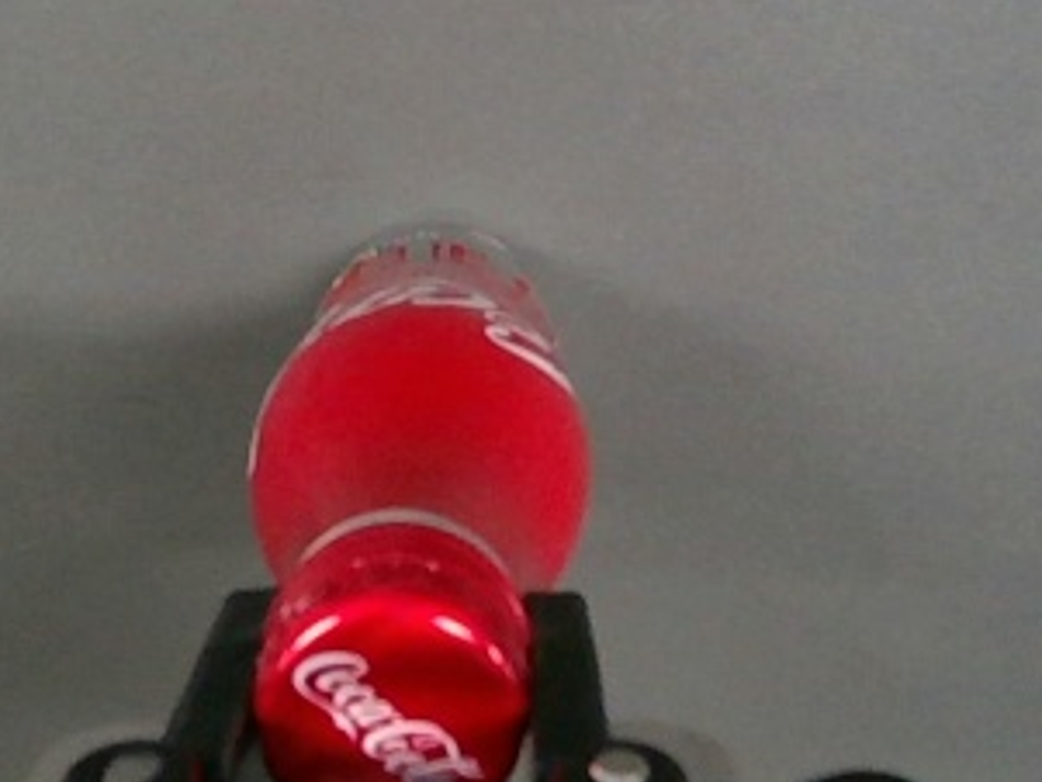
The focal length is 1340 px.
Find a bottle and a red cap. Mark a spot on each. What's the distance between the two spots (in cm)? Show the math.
Bottle: at (424, 434), depth ≈ 16.8 cm
Red cap: at (392, 673), depth ≈ 12.2 cm
Gap in the image plane ≈ 1.4 cm
Depth gap = 16.8 - 12.2 = 4.6 cm
Straight-line distance = sqrt(gap in the image plane^2 + depth gap^2) = sqrt(1.4^2 + 4.6^2) = 4.8 cm
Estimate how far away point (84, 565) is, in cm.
31.7
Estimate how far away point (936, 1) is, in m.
0.304
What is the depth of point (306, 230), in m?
0.308
